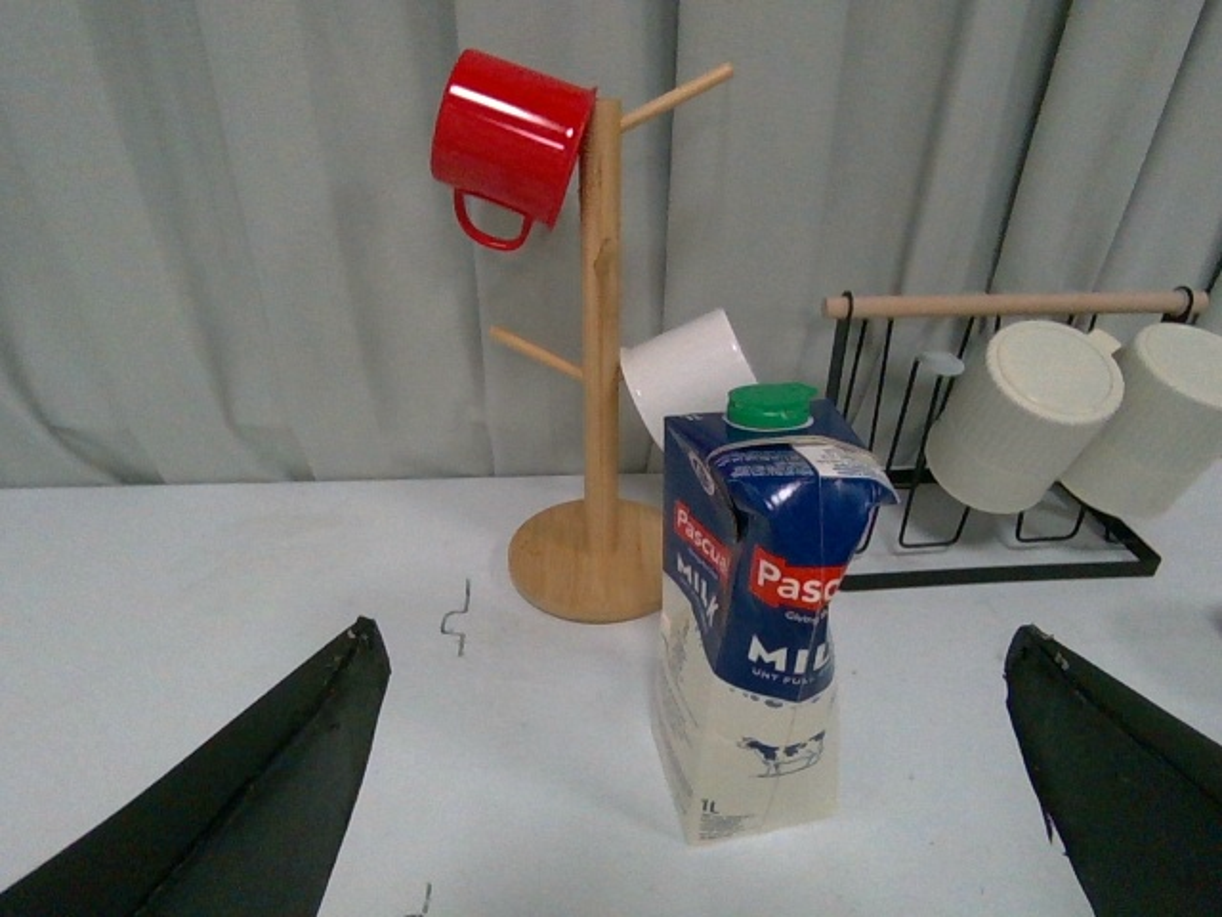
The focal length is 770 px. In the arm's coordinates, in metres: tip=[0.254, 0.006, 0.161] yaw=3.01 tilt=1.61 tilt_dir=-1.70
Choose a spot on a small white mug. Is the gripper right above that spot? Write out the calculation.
Small white mug: pixel (684, 371)
Spot straight below the gripper: below the picture
Gap right in the picture: about 0.035 m
Gap up in the picture: about 0.318 m
Picture right, in the arm's axes = (cos(yaw), sin(yaw)) = (cos(3.01), sin(3.01)) = (-0.991, 0.131)
Picture up, in the arm's axes = (-sin(yaw), cos(yaw)) = (-0.131, -0.991)
Move = gap right * picture right + gap up * picture up = 0.035 * (-0.991, 0.131) + 0.318 * (-0.131, -0.991) = (-0.076, -0.311) m
Goal = tip + move = (0.254, 0.006) + (-0.076, -0.311) = (0.178, -0.305) m
Length of the move = sqrt((-0.076)^2 + (-0.311)^2) = 0.320 m
Lined up (within 0.02 m)? 0.320 >= 0.02, so no
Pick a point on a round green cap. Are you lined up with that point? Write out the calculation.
Round green cap: pixel (770, 405)
Spot straight below the gripper: below the picture
Gap right in the picture: about 0.049 m
Gap up in the picture: about 0.170 m
Picture right, in the arm's axes = (cos(yaw), sin(yaw)) = (cos(3.01), sin(3.01)) = (-0.991, 0.131)
Picture up, in the arm's axes = (-sin(yaw), cos(yaw)) = (-0.131, -0.991)
Move = gap right * picture right + gap up * picture up = 0.049 * (-0.991, 0.131) + 0.170 * (-0.131, -0.991) = (-0.071, -0.162) m
Goal = tip + move = (0.254, 0.006) + (-0.071, -0.162) = (0.183, -0.156) m
Length of the move = sqrt((-0.071)^2 + (-0.162)^2) = 0.177 m
Lined up (within 0.02 m)? 0.177 >= 0.02, so no
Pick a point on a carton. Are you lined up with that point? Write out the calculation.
Carton: pixel (770, 511)
Spot straight below the gripper: below the picture
Gap right in the picture: about 0.043 m
Gap up in the picture: about 0.125 m
Picture right, in the arm's axes = (cos(yaw), sin(yaw)) = (cos(3.01), sin(3.01)) = (-0.991, 0.131)
Picture up, in the arm's axes = (-sin(yaw), cos(yaw)) = (-0.131, -0.991)
Move = gap right * picture right + gap up * picture up = 0.043 * (-0.991, 0.131) + 0.125 * (-0.131, -0.991) = (-0.059, -0.118) m
Goal = tip + move = (0.254, 0.006) + (-0.059, -0.118) = (0.195, -0.112) m
Length of the move = sqrt((-0.059)^2 + (-0.118)^2) = 0.132 m
Lined up (within 0.02 m)? 0.132 >= 0.02, so no
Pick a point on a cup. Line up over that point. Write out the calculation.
Cup: pixel (510, 123)
Spot straight below the gripper: below the picture
Gap right in the picture: about -0.055 m
Gap up in the picture: about 0.310 m
Picture right, in the arm's axes = (cos(yaw), sin(yaw)) = (cos(3.01), sin(3.01)) = (-0.991, 0.131)
Picture up, in the arm's axes = (-sin(yaw), cos(yaw)) = (-0.131, -0.991)
Move = gap right * picture right + gap up * picture up = -0.055 * (-0.991, 0.131) + 0.310 * (-0.131, -0.991) = (0.014, -0.314) m
Goal = tip + move = (0.254, 0.006) + (0.014, -0.314) = (0.268, -0.308) m
Length of the move = sqrt(0.014^2 + (-0.314)^2) = 0.314 m
Lined up before moving (within 0.02 m)? 0.314 >= 0.02, so no
